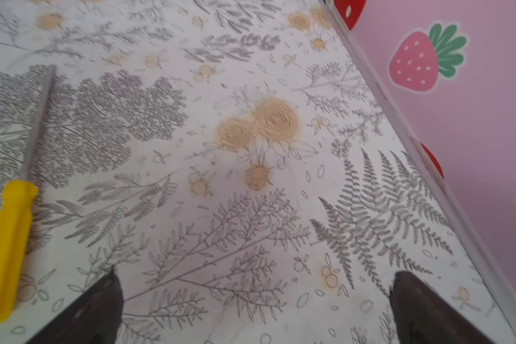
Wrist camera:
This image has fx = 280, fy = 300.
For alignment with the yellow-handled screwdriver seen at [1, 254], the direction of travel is left.
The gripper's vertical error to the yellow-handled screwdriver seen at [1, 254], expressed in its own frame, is 3.3 cm down.
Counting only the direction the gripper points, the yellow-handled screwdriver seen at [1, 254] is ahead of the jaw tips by 4.4 cm.
